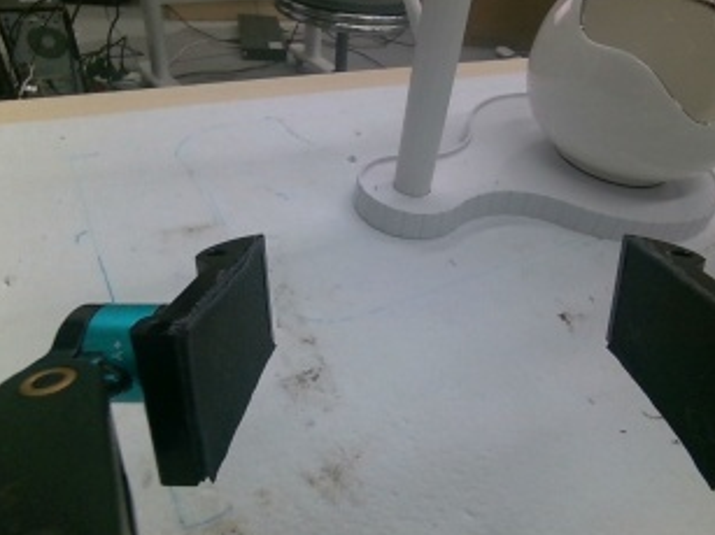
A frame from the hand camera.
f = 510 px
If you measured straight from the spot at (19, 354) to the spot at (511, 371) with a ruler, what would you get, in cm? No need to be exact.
Around 18 cm.
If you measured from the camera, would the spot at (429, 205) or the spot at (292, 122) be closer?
The spot at (429, 205).
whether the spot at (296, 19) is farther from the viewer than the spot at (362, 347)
Yes.
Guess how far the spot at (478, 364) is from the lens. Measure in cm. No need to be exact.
Around 20 cm.
